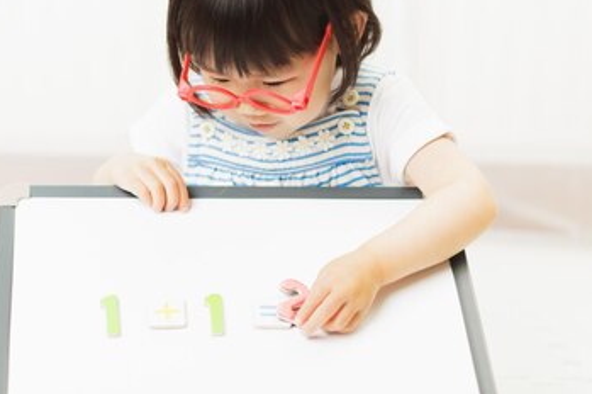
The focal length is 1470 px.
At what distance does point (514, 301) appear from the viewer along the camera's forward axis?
170 cm

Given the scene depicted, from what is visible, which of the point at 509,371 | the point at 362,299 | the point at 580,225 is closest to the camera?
the point at 362,299

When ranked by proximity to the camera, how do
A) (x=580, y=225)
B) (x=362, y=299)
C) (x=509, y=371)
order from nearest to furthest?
(x=362, y=299)
(x=509, y=371)
(x=580, y=225)

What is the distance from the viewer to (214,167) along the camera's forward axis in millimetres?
1451

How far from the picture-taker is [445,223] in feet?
4.30

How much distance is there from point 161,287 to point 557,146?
84cm

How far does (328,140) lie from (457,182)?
0.15 metres

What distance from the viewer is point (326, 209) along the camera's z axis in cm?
138

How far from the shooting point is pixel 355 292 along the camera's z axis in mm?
1260

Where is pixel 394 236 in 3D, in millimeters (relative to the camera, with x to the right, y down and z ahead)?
(87, 35, 1303)

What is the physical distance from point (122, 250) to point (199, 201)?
0.09 metres

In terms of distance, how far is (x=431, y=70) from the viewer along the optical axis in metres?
2.00

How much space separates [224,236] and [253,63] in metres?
0.17

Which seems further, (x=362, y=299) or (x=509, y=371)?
(x=509, y=371)

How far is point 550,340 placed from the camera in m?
1.63

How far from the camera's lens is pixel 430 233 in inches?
51.4

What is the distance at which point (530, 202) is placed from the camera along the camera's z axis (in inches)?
75.6

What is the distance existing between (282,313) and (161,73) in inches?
30.2

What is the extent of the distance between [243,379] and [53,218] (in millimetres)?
255

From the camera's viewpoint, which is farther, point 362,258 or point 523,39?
point 523,39

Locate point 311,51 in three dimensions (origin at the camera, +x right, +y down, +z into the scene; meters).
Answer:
(0.01, -0.13, 1.30)

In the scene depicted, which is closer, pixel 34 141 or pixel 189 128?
pixel 189 128

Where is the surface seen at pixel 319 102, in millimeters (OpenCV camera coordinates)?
(22, -88, 1377)
